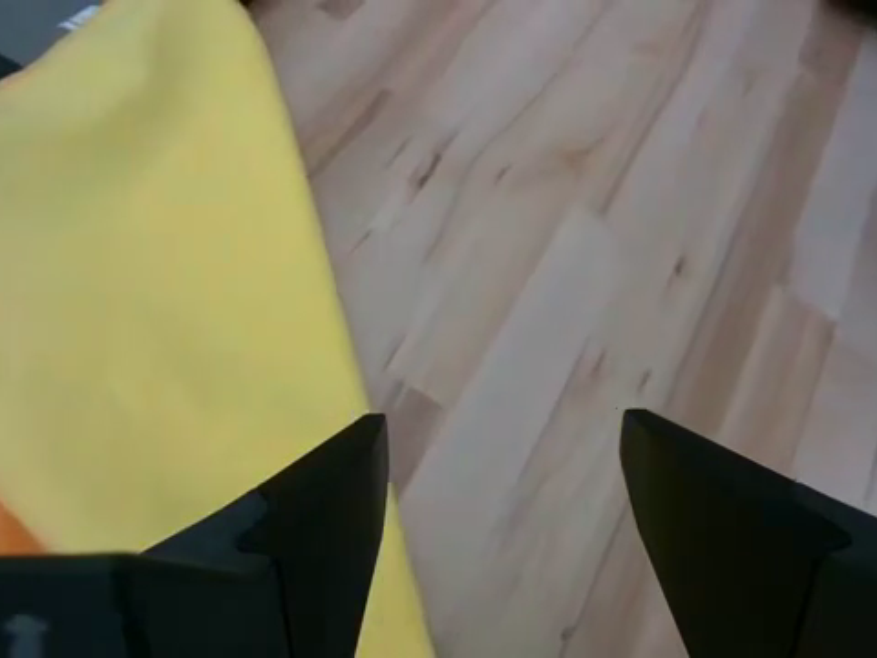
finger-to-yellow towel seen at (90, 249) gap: 24.2 cm
